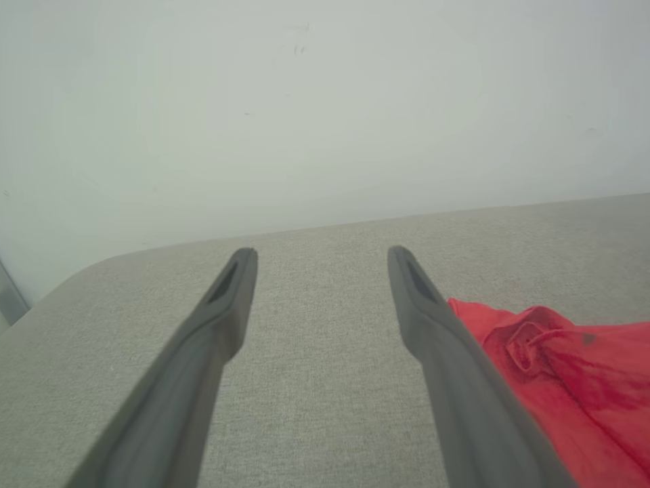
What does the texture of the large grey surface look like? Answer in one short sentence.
It looks like finely woven, lightly speckled fabric.
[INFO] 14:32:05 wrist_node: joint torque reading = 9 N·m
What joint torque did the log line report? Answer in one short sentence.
The log reported a joint torque of 9 N·m.
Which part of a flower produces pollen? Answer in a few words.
The anther, on the stamen
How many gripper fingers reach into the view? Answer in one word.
Two
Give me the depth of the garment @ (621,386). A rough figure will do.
0.17 m
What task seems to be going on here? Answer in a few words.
Probably handling a red cloth
